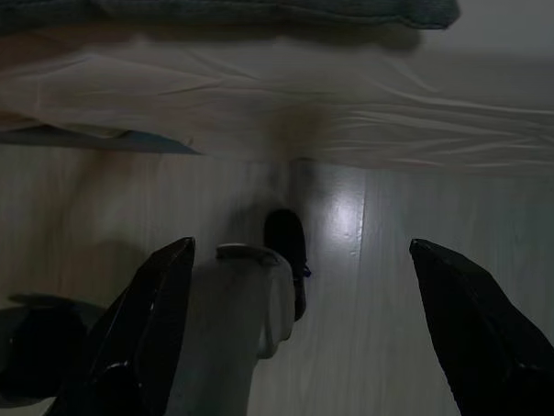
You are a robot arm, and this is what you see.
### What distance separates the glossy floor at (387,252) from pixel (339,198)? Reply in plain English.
12.1 centimeters or so.

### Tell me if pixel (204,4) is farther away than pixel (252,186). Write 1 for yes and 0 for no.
0

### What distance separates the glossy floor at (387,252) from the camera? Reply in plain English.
I'd say 63.8 centimeters.

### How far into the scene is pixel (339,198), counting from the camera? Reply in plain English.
Its depth is about 64.2 centimeters.

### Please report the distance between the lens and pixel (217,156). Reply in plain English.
I'd say 63.1 centimeters.

